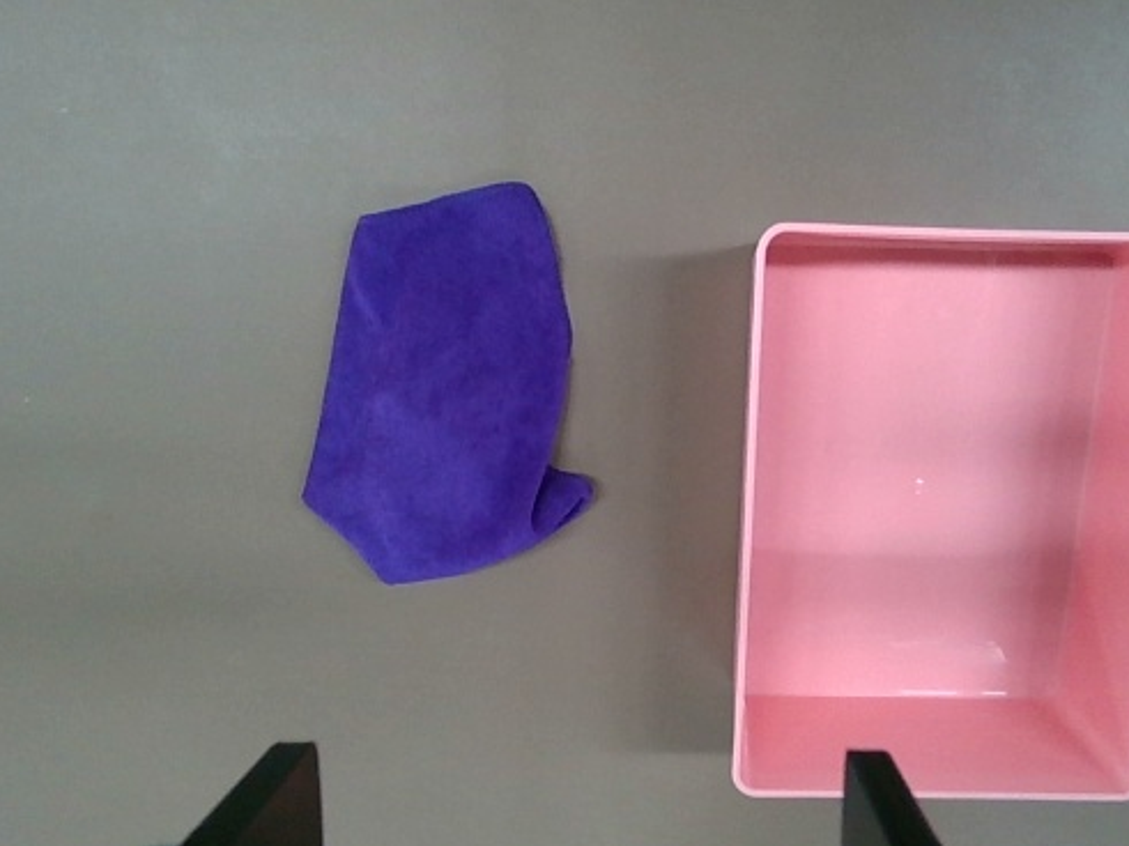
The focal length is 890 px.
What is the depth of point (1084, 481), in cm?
57.1
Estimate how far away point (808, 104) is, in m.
0.521
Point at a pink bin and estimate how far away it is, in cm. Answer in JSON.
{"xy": [978, 410], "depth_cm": 56.1}
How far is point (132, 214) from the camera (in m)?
0.535
